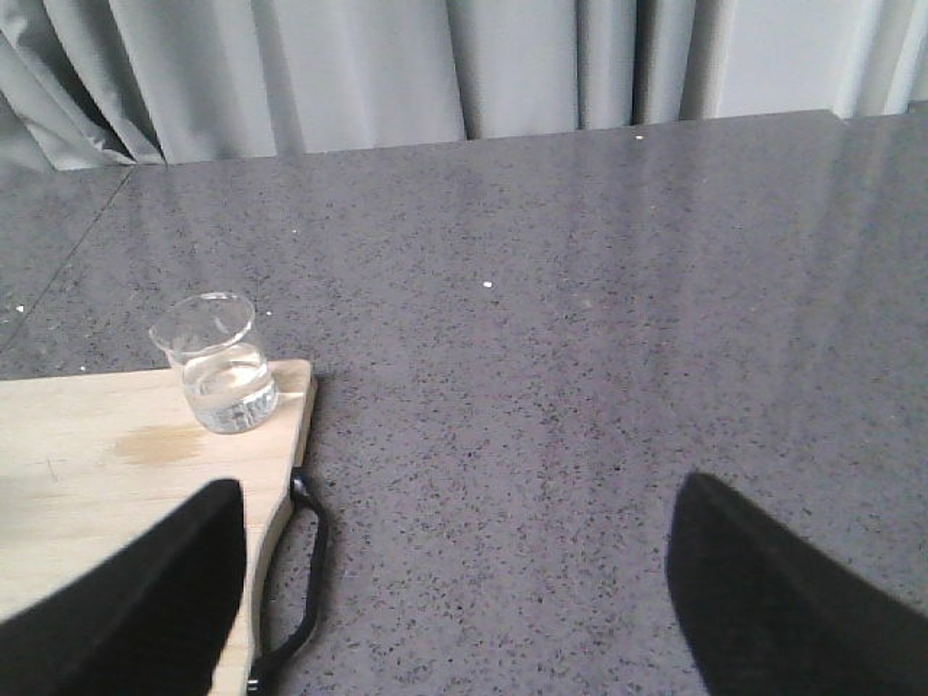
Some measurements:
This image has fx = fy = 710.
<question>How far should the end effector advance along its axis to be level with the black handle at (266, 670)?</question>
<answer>Close to 0.120 metres.</answer>
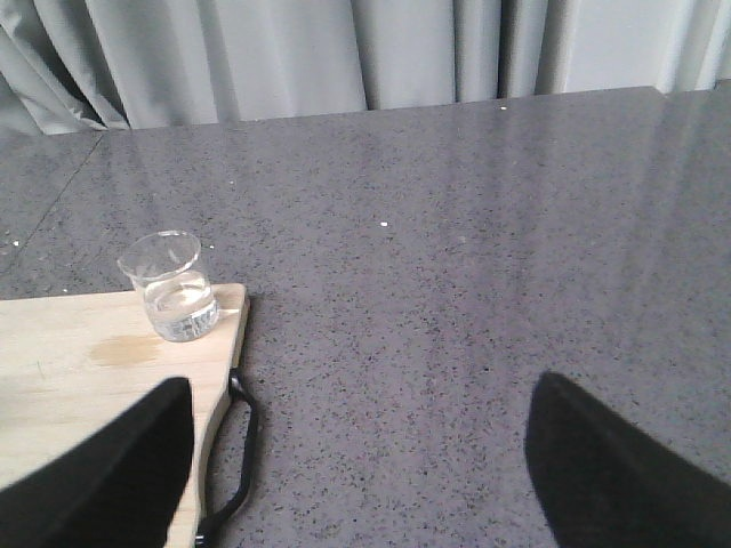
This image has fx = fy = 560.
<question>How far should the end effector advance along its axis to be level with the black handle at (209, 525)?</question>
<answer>Close to 0.120 metres.</answer>
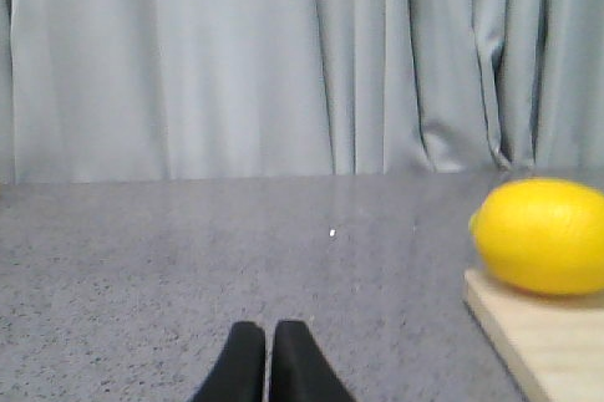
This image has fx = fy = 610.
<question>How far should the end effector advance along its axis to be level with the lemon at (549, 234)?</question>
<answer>Close to 0.204 metres.</answer>
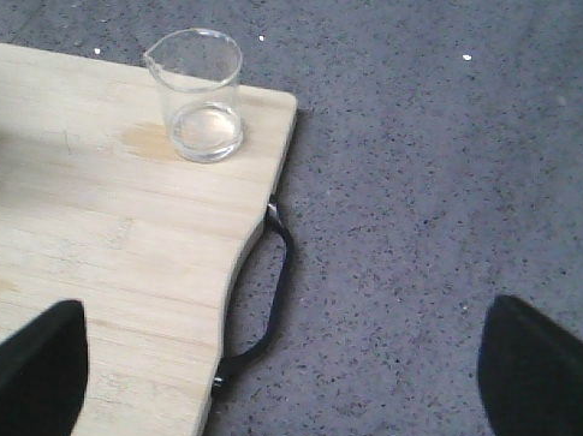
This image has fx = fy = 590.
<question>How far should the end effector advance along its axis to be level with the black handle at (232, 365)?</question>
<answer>Close to 0.123 metres.</answer>
